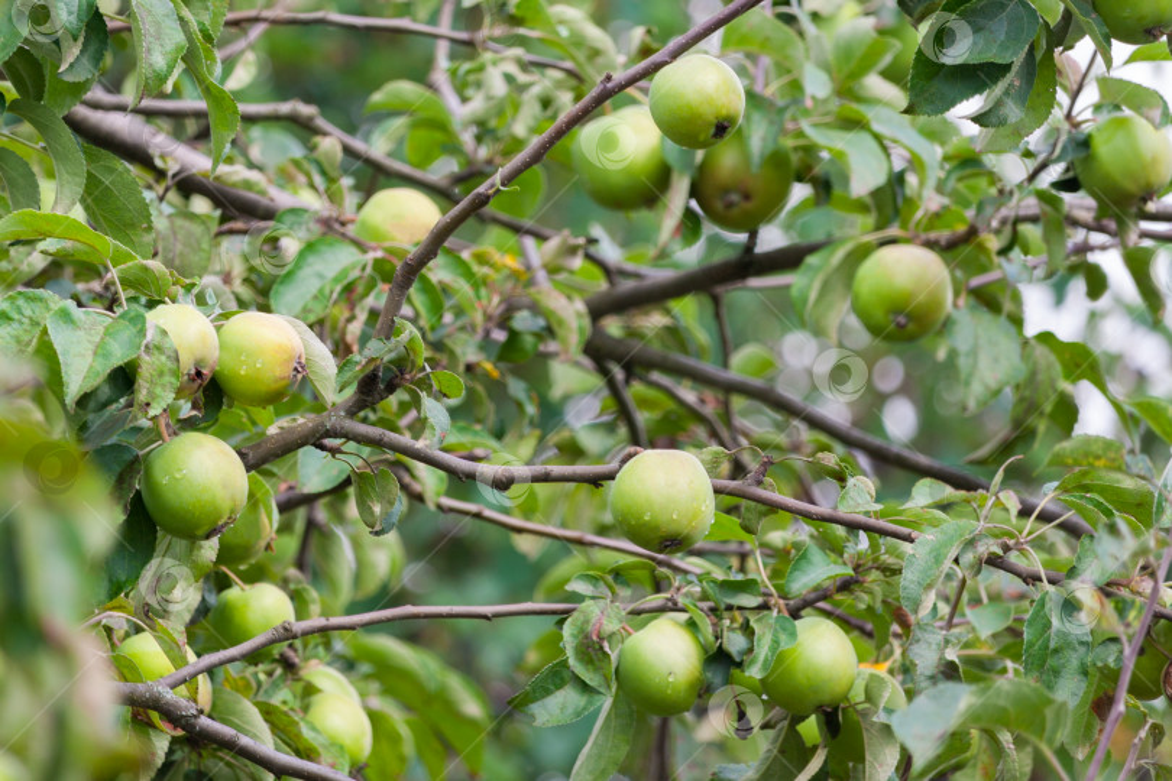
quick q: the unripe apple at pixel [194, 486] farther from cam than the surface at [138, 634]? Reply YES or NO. NO
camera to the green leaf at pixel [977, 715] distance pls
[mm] 772 millimeters
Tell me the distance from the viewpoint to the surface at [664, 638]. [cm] 96.2 centimeters
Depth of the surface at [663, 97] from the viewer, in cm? 104.8 centimeters
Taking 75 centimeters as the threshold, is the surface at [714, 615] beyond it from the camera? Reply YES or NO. YES
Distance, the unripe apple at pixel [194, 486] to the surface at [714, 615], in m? 0.319 meters
